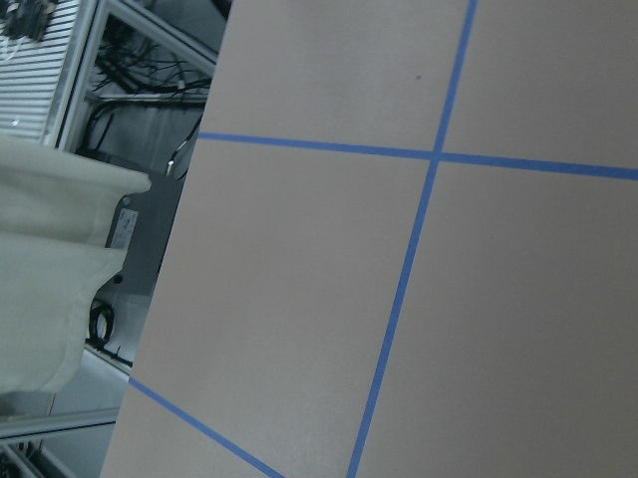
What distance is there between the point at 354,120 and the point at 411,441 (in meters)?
0.37

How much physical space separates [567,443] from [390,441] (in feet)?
0.54

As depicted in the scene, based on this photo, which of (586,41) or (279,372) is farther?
(279,372)

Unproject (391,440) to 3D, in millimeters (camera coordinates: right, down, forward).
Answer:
(74, 205, 475)

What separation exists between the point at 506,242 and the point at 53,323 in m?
1.17

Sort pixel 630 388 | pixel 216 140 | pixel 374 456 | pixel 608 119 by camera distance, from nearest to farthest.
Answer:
pixel 630 388
pixel 608 119
pixel 374 456
pixel 216 140

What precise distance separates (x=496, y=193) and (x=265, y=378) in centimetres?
34.8

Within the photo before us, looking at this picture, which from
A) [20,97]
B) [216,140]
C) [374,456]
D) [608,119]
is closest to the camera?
[608,119]

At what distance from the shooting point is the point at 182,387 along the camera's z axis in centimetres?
65.2

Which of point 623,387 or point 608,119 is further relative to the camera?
point 608,119

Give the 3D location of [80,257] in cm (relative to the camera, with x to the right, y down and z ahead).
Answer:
(-58.8, 4.1, 113.9)

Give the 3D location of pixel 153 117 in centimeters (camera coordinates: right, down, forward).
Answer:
(-74.8, -55.9, 208.6)

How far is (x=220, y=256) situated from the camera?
2.160 feet

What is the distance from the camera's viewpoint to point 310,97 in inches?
24.40

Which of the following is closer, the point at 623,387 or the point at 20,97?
the point at 623,387

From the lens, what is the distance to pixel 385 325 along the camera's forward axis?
50.2 centimetres

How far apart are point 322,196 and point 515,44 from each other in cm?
26.8

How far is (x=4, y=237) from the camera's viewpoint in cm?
100.1

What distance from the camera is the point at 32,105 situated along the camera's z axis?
1.15 m

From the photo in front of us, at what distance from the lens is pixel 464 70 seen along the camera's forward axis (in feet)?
1.65

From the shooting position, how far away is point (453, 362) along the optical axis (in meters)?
0.46

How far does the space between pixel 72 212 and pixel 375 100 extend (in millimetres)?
936

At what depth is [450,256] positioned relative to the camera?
47.7 cm
